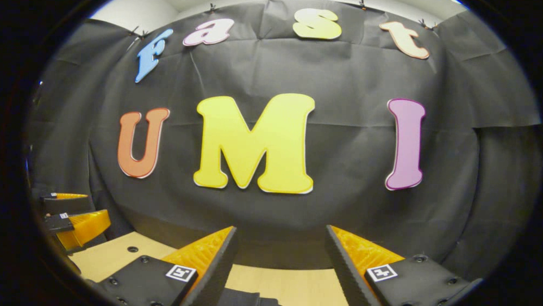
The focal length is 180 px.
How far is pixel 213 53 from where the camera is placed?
1.575 feet

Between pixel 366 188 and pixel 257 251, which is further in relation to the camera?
pixel 257 251

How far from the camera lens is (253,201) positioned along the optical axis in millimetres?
440

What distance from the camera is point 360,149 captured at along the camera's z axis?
15.93 inches

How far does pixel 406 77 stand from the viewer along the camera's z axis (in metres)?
0.384

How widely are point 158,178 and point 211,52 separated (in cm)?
51.0

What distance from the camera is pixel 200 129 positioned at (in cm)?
46.5

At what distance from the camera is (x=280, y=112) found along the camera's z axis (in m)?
0.441

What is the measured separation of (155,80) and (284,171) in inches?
23.60

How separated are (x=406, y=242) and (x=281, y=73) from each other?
0.781 metres

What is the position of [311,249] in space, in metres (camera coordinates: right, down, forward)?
(0.115, 0.325, 0.432)

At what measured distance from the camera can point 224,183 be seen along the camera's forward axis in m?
0.450

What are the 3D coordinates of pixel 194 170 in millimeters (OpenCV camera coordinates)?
(-222, 56, 462)

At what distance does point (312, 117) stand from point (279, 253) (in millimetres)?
462

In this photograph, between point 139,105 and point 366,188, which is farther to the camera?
point 139,105

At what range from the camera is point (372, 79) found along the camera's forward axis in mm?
417

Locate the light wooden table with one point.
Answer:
[308, 295]
